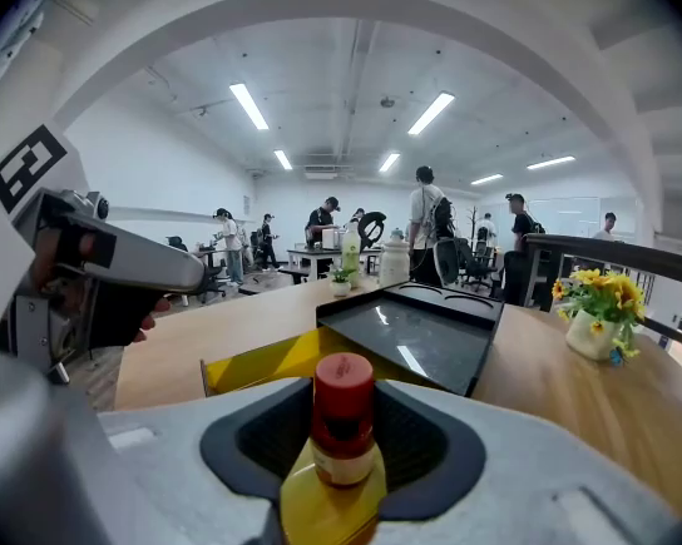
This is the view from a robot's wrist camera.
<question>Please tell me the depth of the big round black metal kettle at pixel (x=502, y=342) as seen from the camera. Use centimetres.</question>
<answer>I can't spot any big round black metal kettle.</answer>
<question>Let me know the depth of the spot at (x=173, y=238). Use centimetres.</question>
<answer>252 cm from the camera.</answer>
<question>does the spot at (x=445, y=348) sit closer to the lens than the spot at (x=361, y=158) does
True or false?</question>
<answer>true</answer>
